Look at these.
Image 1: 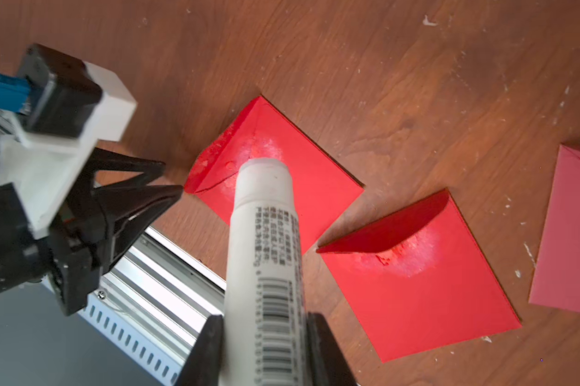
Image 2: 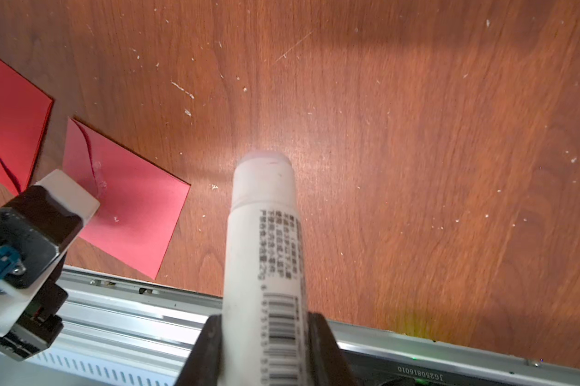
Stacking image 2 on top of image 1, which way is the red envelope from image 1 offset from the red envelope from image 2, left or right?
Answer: right
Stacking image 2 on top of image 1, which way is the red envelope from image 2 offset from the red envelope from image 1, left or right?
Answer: left
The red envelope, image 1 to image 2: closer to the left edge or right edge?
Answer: left edge
